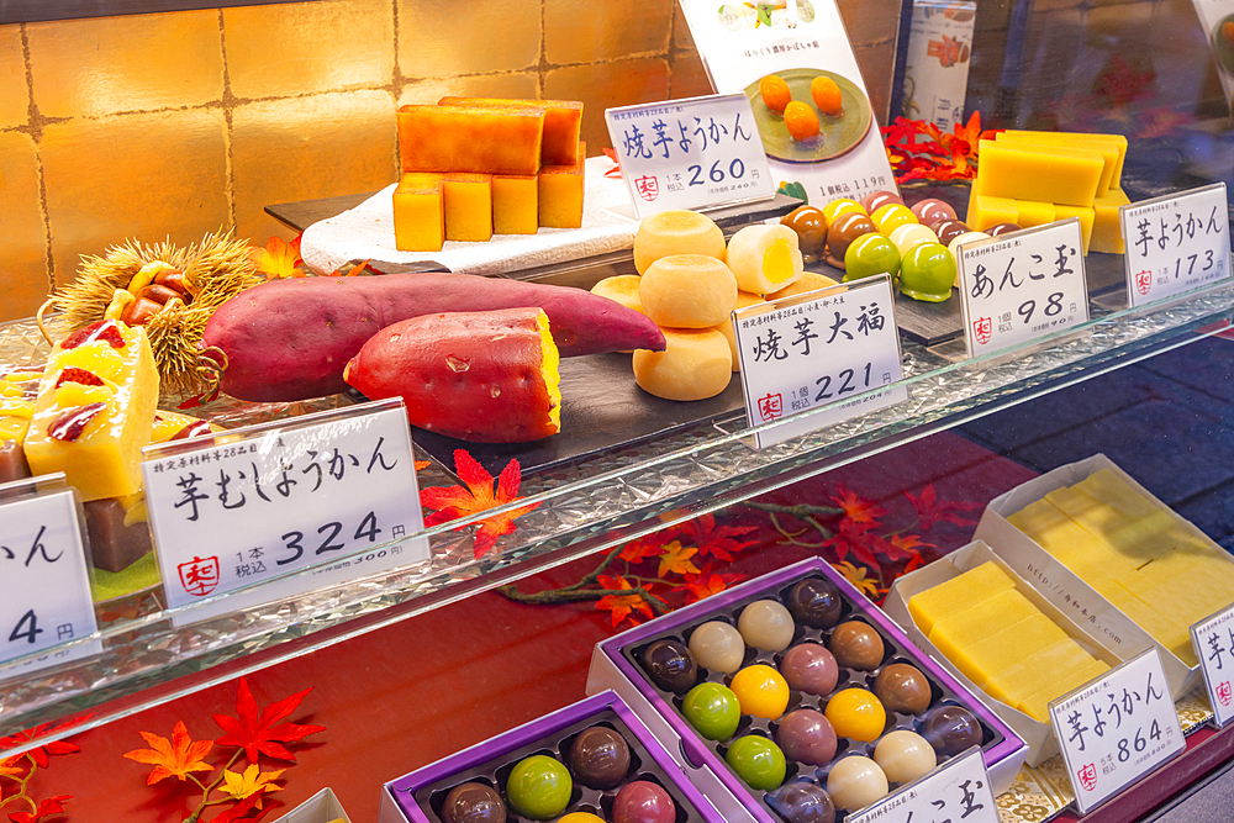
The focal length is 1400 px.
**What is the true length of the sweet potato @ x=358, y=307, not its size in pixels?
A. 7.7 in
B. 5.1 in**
A

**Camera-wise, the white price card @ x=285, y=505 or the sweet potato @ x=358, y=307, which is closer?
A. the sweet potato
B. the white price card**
B

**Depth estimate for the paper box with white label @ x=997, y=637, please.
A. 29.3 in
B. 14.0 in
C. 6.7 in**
A

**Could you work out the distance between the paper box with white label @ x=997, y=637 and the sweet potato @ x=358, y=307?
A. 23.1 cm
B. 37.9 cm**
B

